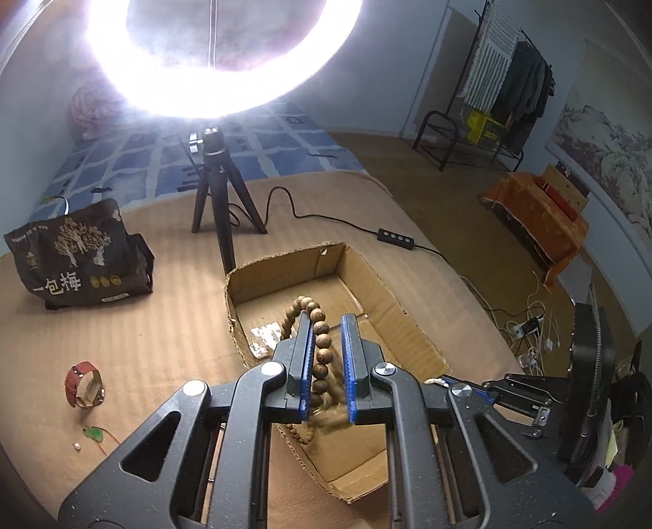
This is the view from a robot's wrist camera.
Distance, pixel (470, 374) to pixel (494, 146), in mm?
Estimated: 2292 millimetres.
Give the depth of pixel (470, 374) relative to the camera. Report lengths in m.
Somewhere near 0.293 metres.
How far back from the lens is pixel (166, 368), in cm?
It's roughly 22.6 centimetres from the lens.
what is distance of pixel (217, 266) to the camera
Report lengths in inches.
Looks like 13.4 inches.
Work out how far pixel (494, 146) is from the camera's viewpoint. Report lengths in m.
Looks like 1.754 metres.
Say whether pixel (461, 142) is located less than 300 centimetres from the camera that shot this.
Yep.
